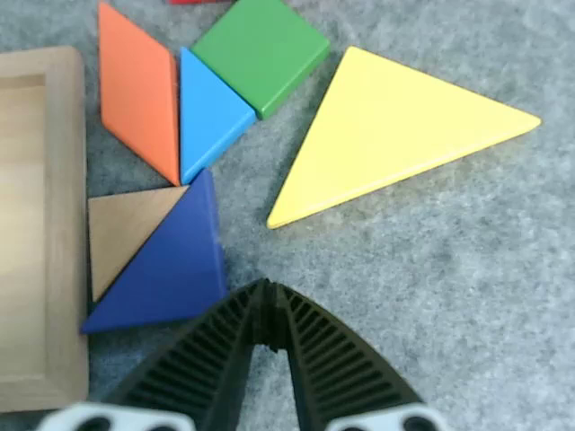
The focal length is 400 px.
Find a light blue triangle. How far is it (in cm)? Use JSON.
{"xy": [216, 116], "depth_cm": 13.4}
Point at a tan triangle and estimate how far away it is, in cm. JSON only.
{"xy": [124, 219], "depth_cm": 13.1}
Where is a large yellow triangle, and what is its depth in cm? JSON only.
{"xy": [390, 121], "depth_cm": 13.4}
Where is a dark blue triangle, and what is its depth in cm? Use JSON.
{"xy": [172, 280], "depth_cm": 12.5}
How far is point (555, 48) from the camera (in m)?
0.144
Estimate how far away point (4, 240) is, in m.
0.138
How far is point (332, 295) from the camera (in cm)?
13.3
